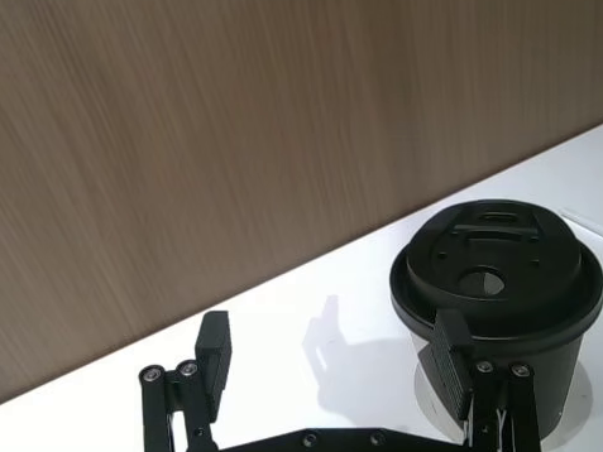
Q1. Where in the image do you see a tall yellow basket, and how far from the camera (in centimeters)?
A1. I can't tell, because I don't see any tall yellow basket.

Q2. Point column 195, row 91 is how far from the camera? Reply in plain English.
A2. Estimated at 33.8 cm.

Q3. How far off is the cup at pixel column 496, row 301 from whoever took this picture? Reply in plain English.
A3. 18.6 cm or so.

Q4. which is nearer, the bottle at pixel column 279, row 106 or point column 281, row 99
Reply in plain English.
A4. I don't see a bottle.

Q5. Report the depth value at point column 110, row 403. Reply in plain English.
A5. It's roughly 33.9 cm from the lens.

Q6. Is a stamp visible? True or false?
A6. False

